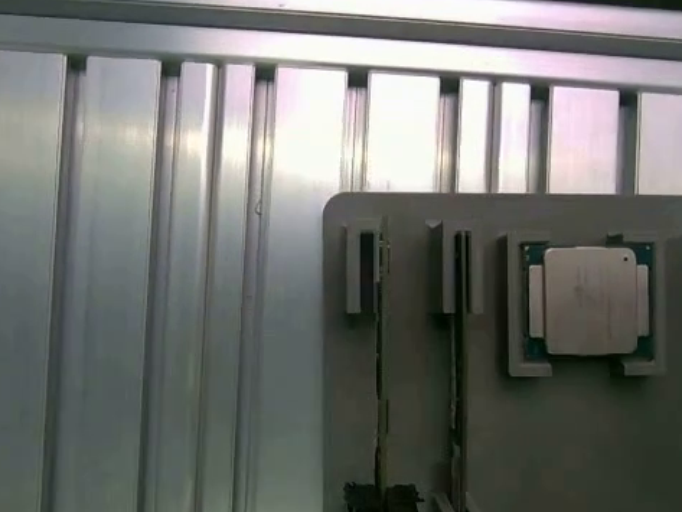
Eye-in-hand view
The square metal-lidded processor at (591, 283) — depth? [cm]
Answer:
around 22.4 cm
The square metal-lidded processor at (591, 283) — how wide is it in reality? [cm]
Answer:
around 3.8 cm
